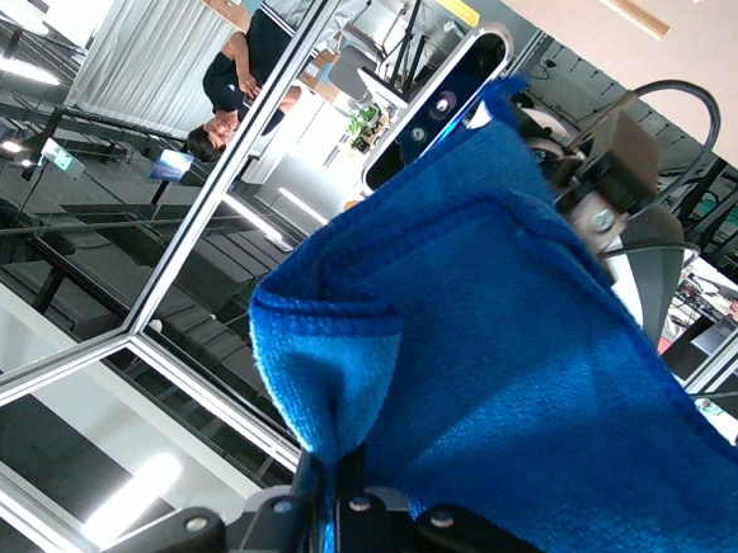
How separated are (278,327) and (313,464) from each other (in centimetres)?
4.1

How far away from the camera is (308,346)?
13.2cm

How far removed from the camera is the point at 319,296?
0.15 meters

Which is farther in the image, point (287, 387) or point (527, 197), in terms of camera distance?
point (527, 197)

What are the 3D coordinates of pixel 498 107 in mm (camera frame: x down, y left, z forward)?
(-78, -60, 227)

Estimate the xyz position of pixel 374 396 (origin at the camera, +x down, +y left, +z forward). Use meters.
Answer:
(0.034, -0.001, 0.139)

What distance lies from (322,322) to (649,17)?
22.32 inches

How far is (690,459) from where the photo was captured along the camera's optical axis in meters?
0.14

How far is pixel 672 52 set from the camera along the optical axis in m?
0.76

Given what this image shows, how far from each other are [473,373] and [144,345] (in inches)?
51.30

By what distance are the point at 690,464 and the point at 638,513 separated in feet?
0.07

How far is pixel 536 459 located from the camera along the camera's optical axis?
14.4 cm

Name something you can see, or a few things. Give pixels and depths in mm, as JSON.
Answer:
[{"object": "cloth", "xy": [530, 359], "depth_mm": 152}]

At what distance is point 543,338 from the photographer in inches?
6.03

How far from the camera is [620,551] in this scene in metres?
0.13

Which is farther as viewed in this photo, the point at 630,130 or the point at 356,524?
the point at 630,130

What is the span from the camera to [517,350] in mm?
153

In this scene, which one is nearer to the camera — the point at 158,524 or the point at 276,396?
the point at 158,524
